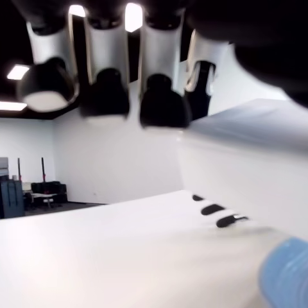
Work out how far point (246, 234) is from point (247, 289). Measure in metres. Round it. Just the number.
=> 0.12
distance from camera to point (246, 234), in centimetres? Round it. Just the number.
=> 24
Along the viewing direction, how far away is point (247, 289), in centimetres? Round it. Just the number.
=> 13
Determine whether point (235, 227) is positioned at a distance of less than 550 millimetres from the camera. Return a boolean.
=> True
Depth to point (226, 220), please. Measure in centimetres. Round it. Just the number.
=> 27
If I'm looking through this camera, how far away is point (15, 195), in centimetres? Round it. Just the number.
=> 363
